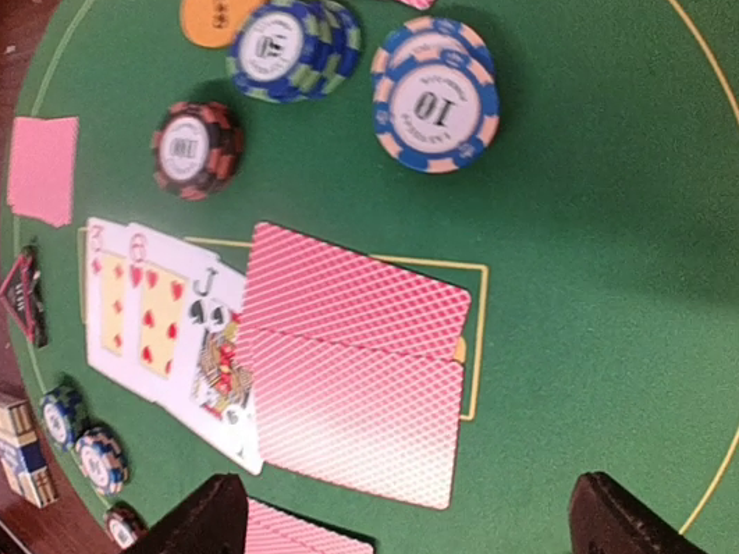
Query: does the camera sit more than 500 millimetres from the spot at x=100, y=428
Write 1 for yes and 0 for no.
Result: 0
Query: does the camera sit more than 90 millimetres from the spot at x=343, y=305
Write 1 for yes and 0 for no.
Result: 1
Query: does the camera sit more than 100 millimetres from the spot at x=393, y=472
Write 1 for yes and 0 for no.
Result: 1
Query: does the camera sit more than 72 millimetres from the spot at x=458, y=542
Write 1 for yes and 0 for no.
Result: 1
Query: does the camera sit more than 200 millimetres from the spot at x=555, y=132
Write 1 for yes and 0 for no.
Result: 0
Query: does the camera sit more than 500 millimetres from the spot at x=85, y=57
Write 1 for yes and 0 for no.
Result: 0
